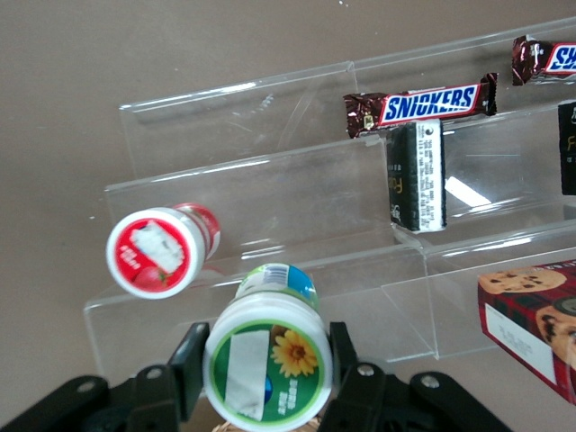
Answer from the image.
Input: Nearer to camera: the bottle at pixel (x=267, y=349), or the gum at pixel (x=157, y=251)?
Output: The bottle sits closer.
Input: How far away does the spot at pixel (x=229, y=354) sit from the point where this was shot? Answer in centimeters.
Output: 13.8 cm from the camera.
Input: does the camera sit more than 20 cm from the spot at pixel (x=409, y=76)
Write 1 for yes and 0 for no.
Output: 1
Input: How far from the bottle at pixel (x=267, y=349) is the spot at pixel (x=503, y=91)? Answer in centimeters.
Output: Roughly 37.3 cm in a straight line.
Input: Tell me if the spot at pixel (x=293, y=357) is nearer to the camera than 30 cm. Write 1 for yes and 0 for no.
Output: 1
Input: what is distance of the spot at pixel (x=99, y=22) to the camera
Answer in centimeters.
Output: 35.5 cm, roughly.
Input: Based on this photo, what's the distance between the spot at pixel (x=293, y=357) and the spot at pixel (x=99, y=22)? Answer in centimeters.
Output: roughly 39.2 cm
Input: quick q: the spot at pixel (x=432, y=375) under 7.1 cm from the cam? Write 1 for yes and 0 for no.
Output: 0
